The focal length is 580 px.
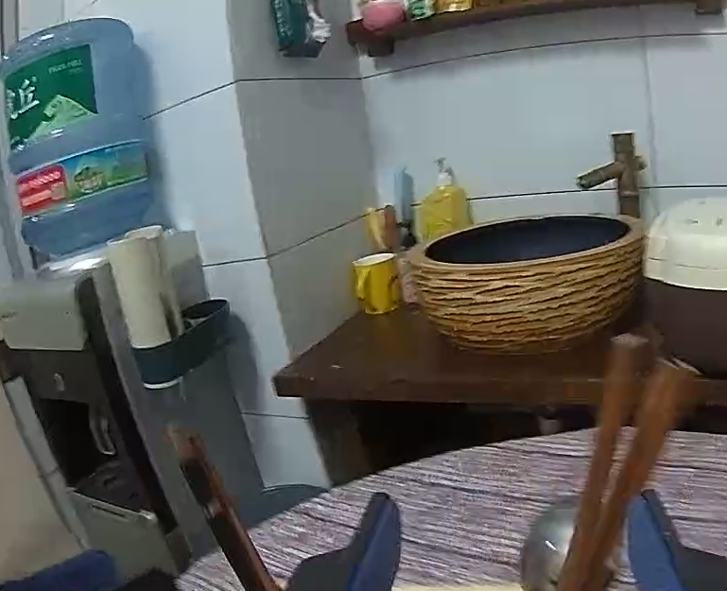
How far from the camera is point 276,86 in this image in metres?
0.990

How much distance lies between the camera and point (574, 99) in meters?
1.026

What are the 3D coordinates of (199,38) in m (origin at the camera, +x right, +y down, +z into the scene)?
(-0.302, -0.437, 0.910)

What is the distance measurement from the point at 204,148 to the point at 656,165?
0.825m

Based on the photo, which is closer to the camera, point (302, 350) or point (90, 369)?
point (90, 369)

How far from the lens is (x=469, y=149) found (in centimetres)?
116.1

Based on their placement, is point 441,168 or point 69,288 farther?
point 441,168

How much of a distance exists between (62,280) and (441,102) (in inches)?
31.38

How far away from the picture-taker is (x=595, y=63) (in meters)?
0.984

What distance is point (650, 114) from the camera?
962 mm

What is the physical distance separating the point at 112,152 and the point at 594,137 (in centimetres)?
87.3

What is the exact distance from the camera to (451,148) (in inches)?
46.45

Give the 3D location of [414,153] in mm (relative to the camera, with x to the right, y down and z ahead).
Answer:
(100, -303, 1222)

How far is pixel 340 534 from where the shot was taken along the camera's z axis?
508 millimetres

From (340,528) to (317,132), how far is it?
789mm

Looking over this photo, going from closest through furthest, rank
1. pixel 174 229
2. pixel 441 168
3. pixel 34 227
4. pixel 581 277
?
pixel 581 277, pixel 34 227, pixel 174 229, pixel 441 168

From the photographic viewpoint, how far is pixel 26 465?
1010 millimetres

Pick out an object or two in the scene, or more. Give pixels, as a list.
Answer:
- metal spoon (556, 551)
